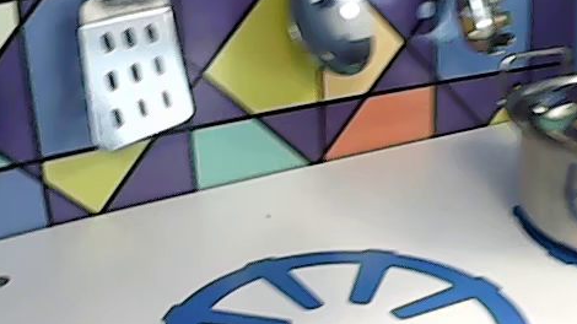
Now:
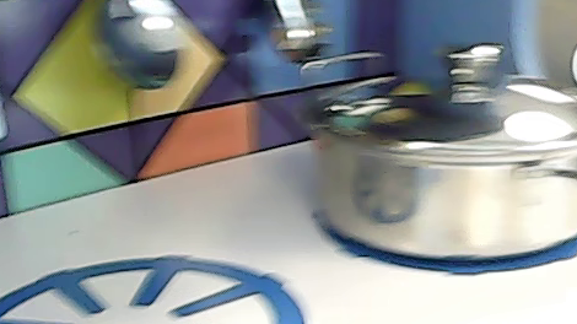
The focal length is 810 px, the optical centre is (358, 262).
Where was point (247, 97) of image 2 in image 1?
[429, 82]
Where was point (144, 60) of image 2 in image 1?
[341, 48]
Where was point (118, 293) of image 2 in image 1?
[331, 288]
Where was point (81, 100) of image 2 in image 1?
[272, 79]
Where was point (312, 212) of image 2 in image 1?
[510, 209]
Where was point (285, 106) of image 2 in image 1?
[465, 91]
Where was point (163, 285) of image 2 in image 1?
[377, 282]
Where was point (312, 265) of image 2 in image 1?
[520, 269]
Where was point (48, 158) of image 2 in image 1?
[236, 137]
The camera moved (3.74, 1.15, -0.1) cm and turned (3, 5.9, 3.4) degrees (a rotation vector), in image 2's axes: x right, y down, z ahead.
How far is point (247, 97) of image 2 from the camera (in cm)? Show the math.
Same point in image 1: (429, 82)
Lens distortion: small
Corrected for the turn = (429, 82) rotated by (-3, -5.9, -3.4) degrees = (336, 125)
Disparity in x = 336 − 247 = 89 px
Pixels from centre = 336 − 358 = -22 px
Depth = (focal length × move right − pixels from centre × move ahead) ÷ disparity = (810 × 3.74 − (-22) × (-0.1)) ÷ 89 = (3029.4 − 2.2) ÷ 89 = 3027.2 ÷ 89 = 34.0 cm
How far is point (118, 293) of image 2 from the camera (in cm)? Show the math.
Same point in image 1: (331, 288)
Lens distortion: small
Corrected for the turn = (331, 288) rotated by (-3, -5.9, -3.4) degrees = (250, 335)
Disparity in x = 250 − 118 = 132 px
Pixels from centre = 250 − 358 = -108 px
Depth = (focal length × move right − pixels from centre × move ahead) ÷ disparity = (810 × 3.74 − (-108) × (-0.1)) ÷ 132 = (3029.4 − 10.8) ÷ 132 = 3018.6 ÷ 132 = 22.9 cm
